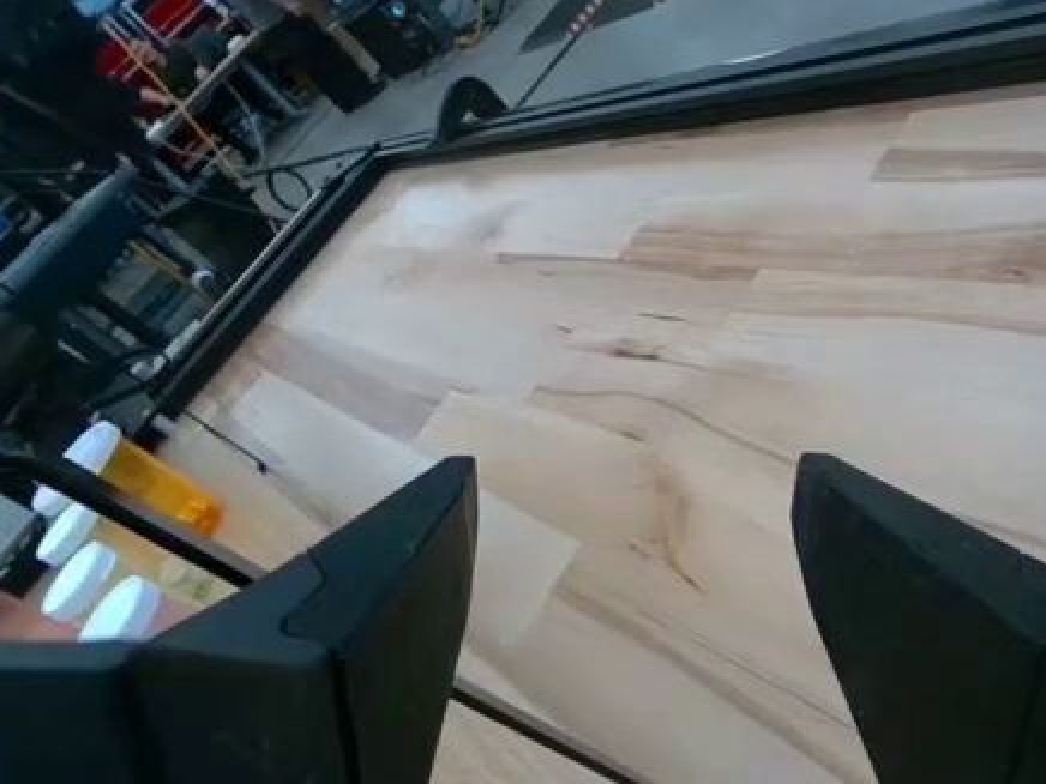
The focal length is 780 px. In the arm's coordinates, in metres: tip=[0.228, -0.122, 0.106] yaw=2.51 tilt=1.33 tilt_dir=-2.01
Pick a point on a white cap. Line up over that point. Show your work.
White cap: at (80, 581)
Going straight down, the gripper lands at: (939, 781)
Offset right in the picture ≈ -0.219 m
Offset up in the picture ≈ 0.080 m
Picture right, in the arm's axes = (cos(yaw), sin(yaw)) = (cos(2.51), sin(2.51)) = (-0.807, 0.590)
Picture up, in the arm's axes = (-sin(yaw), cos(yaw)) = (-0.590, -0.807)
Move = offset right · picture right + offset up · picture up = -0.219 · (-0.807, 0.590) + 0.080 · (-0.590, -0.807) = (0.130, -0.194) m
New position = tip + move = (0.228, -0.122) + (0.130, -0.194) = (0.358, -0.316) m
Length of the move = √(0.130² + (-0.194)²) = 0.234 m
Lined up before moving (within 0.02 m)? 0.234 ≥ 0.02, so no
